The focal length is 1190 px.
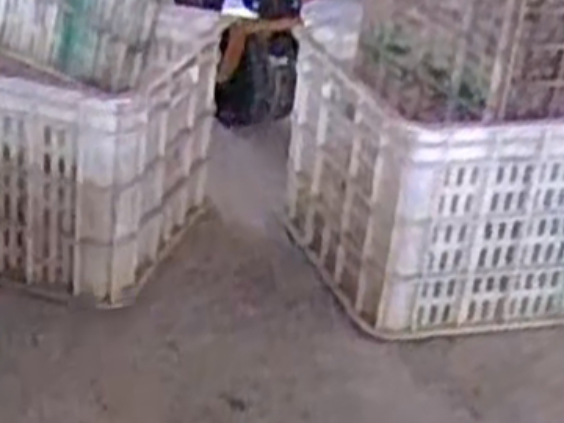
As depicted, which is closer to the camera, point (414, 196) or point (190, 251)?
point (414, 196)

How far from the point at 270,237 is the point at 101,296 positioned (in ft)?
0.90

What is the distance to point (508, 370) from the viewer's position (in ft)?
4.75

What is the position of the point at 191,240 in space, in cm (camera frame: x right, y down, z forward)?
(-12.2, 3.9, 160.6)

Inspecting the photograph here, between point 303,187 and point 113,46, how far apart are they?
31.4cm

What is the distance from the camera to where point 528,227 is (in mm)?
1434

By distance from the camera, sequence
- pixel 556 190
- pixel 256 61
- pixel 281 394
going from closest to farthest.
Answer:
pixel 281 394 → pixel 556 190 → pixel 256 61

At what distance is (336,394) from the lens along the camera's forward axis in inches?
52.15

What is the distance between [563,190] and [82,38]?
591mm

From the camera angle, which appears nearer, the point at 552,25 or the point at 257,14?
the point at 552,25

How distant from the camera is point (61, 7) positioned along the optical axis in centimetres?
129.6

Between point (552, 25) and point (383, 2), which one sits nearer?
point (552, 25)

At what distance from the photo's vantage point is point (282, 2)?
6.276ft

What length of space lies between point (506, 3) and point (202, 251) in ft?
1.79

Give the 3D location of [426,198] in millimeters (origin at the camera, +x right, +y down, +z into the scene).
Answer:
(163, -15, 1353)

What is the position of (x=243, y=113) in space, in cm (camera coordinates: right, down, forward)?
(-5.9, -14.9, 180.7)

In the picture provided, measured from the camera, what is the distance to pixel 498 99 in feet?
4.39

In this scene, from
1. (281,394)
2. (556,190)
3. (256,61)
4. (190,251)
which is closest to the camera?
(281,394)

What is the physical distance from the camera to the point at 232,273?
5.306ft

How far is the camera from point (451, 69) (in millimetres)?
1407

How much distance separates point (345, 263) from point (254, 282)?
165 millimetres

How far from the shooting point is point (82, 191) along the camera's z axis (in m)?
1.38

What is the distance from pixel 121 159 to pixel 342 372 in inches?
14.04
